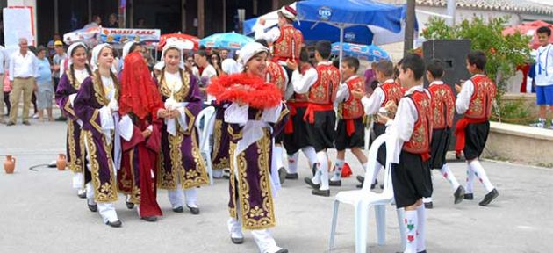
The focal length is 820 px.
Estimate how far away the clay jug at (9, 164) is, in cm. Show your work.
Endpoints: (10, 154), (8, 174)
Real size ≈ 24.5 cm
Apparent size = √((10 - 8)² + (174 - 154)²) = 20 px
Distance = focal length × real size / apparent size = 820 × 24.5 / 20 = 1004.5 cm
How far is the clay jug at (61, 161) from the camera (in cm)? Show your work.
Endpoints: (61, 153), (61, 170)
Real size ≈ 22.0 cm
Apparent size = 170 - 153 = 17 px
Distance = focal length × real size / apparent size = 820 × 22.0 / 17 = 1061.2 cm
